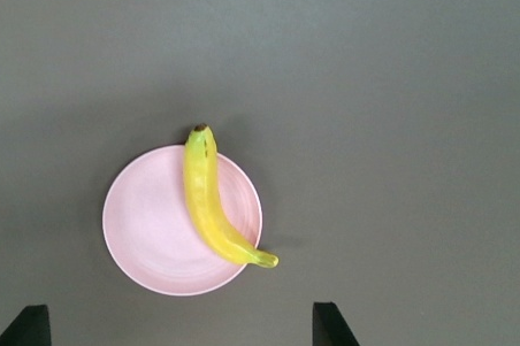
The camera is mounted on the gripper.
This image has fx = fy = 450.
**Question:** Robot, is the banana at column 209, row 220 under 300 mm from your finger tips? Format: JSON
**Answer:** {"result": false}

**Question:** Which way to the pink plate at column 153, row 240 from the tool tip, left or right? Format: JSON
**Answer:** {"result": "left"}

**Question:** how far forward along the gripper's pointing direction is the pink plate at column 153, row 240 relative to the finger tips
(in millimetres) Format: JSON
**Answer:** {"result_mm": 403}

